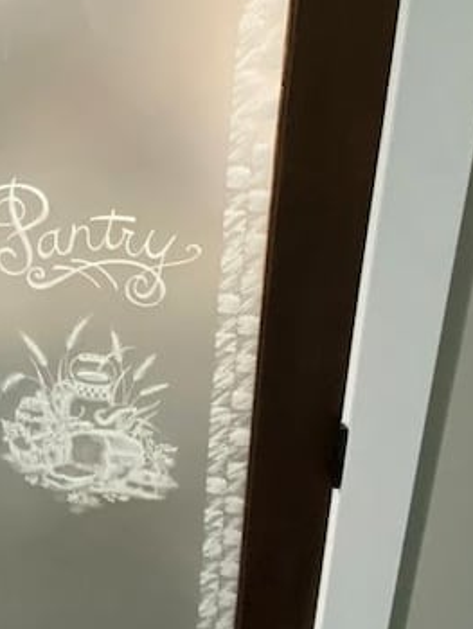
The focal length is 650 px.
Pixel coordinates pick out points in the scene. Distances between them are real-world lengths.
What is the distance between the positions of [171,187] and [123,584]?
0.68 meters

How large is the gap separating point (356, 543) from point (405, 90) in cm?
63

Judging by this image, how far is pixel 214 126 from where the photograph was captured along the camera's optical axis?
0.85 meters

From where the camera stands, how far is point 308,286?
0.89 metres

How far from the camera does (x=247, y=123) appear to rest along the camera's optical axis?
85 centimetres

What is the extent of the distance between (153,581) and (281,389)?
42cm

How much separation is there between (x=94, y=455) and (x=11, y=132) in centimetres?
51

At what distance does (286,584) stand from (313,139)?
0.68 meters

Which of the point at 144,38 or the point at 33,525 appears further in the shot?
the point at 33,525

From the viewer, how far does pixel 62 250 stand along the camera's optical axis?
2.95ft

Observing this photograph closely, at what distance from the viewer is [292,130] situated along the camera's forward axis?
0.83 meters

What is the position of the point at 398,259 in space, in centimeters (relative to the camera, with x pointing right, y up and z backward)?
(19, 7, -86)

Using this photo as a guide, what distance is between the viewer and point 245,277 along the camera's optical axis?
0.92 metres

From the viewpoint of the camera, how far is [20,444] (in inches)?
39.9

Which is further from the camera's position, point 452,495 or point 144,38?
point 452,495

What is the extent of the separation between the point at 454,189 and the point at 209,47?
34 cm

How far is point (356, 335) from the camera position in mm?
912

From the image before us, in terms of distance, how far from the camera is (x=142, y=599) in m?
1.12

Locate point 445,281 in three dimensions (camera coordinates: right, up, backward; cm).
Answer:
(25, 5, -87)

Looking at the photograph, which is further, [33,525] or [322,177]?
[33,525]

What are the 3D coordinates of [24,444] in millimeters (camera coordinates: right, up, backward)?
(-346, -209, -1012)
